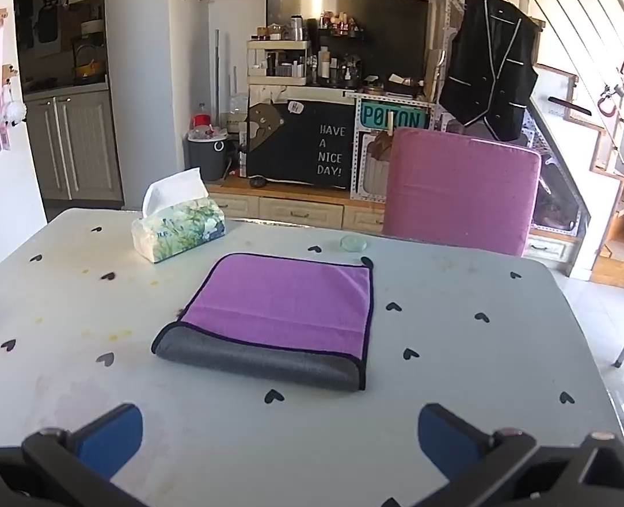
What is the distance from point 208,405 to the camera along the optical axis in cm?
51.0

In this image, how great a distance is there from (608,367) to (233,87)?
270.3cm

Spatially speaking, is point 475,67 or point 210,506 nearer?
point 210,506

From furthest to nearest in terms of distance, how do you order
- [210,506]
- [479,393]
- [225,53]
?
[225,53], [479,393], [210,506]

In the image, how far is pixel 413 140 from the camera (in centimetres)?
194.6

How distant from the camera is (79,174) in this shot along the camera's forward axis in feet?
8.55

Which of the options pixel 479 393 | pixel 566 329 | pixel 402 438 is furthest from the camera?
pixel 566 329

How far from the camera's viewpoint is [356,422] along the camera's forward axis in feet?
1.64

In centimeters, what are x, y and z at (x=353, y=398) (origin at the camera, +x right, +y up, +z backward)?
(5.6, -18.8, -53.5)

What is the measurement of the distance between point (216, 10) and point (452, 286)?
7.984 ft

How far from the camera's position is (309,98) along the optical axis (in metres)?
2.22

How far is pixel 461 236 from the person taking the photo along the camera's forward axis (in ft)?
6.85

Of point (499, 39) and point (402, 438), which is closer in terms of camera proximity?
point (402, 438)

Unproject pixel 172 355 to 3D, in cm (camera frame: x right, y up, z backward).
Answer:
(-19.6, -14.2, -56.9)

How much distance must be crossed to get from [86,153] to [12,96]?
1.47 metres

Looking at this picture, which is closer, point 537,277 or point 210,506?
point 210,506

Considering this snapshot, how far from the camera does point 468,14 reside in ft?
5.70

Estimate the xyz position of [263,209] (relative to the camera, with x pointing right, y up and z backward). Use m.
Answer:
(-0.279, 0.261, -2.496)

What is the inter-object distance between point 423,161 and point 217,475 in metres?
1.81

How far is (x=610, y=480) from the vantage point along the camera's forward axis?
0.209 feet

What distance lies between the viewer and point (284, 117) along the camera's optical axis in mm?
2308

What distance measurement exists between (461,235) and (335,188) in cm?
76.6

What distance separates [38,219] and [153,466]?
1374mm
